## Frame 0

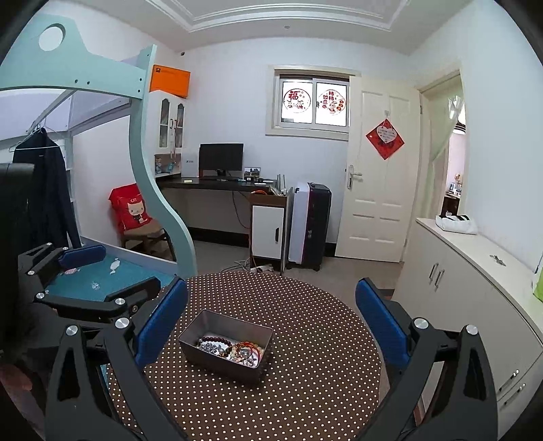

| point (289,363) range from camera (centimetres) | 32 |
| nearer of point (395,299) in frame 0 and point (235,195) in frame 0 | point (395,299) in frame 0 |
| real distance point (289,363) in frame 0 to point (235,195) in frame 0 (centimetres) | 218 |
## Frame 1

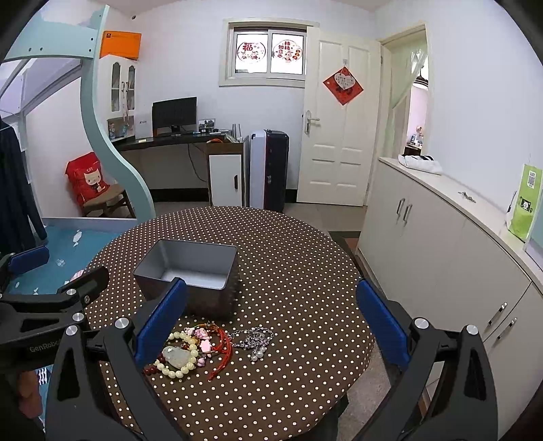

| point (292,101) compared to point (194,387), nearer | point (194,387) |
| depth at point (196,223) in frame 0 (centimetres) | 260 |
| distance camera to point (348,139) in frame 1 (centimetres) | 200 |
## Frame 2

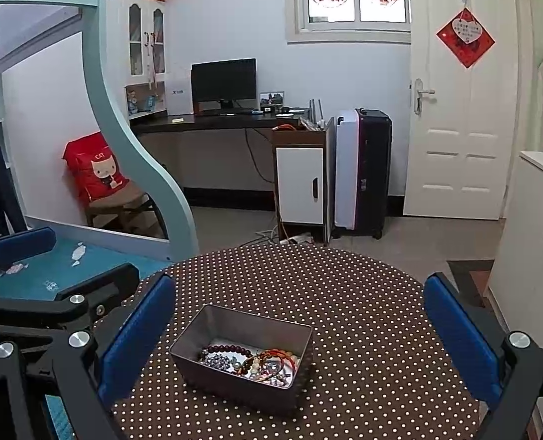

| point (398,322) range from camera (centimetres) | 40 |
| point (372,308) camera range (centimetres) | 44 |
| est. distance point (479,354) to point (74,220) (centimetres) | 214 |
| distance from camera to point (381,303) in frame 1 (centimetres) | 8 |
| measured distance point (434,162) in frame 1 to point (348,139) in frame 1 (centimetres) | 113 |
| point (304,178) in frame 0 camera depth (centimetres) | 217 |
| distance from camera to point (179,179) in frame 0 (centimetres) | 211 |
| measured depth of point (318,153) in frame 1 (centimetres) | 208 |
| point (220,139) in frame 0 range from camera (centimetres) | 219 |
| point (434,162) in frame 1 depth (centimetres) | 99 |
